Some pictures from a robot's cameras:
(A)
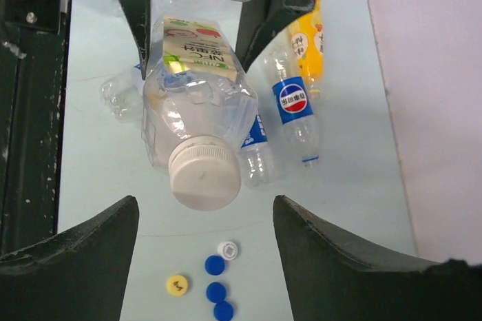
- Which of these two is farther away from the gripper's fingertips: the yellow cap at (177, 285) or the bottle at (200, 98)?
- The yellow cap.
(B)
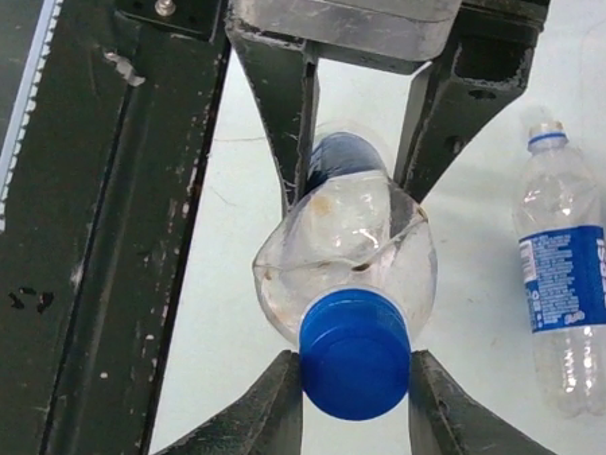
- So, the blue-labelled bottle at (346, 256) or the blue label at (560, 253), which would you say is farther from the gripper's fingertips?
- The blue label.
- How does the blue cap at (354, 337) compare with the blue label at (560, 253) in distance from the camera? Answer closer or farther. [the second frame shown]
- Closer.
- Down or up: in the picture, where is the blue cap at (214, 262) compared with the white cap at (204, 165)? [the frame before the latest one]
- Down.
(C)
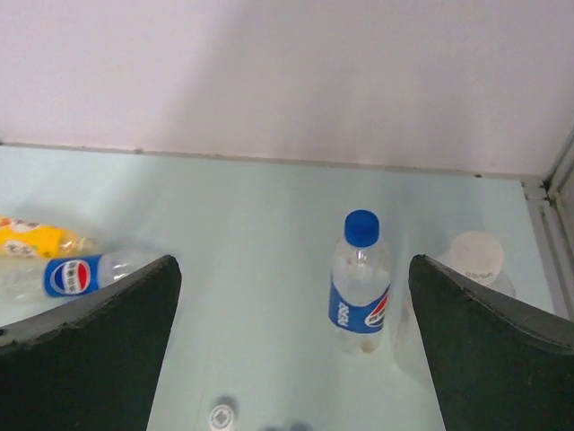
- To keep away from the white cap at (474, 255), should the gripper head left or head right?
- Left.
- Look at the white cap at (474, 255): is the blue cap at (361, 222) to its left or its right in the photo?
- Left.
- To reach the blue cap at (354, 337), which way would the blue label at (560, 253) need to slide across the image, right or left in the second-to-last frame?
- Left.
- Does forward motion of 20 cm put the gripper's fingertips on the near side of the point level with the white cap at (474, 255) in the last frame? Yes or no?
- No.
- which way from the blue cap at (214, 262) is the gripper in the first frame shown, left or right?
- Left.
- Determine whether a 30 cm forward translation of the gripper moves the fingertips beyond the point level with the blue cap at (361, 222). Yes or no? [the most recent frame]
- Yes.
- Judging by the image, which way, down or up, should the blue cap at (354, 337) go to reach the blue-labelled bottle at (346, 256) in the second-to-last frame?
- Up.
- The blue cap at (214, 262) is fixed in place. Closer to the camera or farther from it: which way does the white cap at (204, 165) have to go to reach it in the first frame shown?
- Farther.
